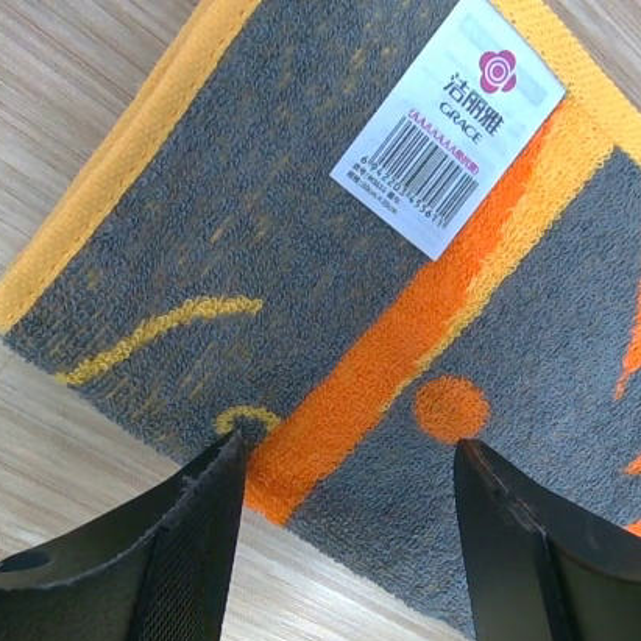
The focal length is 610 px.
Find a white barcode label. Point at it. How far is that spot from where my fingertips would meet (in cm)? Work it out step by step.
Where the fingertips would meet: at (354, 452), depth ≈ 14.9 cm
White barcode label: at (476, 94), depth ≈ 13.7 cm
Forward = object depth - fingertip depth = 13.7 - 14.9 = -1.2 cm
Right of the fingertips ≈ 2.8 cm
Down from the fingertips ≈ -8.2 cm
Distance = sqrt(forward^2 + right^2 + down^2) = sqrt((-1.2)^2 + 2.8^2 + (-8.2)^2) = 8.7 cm
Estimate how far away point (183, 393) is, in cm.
14.3
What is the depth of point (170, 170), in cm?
12.9
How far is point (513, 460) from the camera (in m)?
0.166
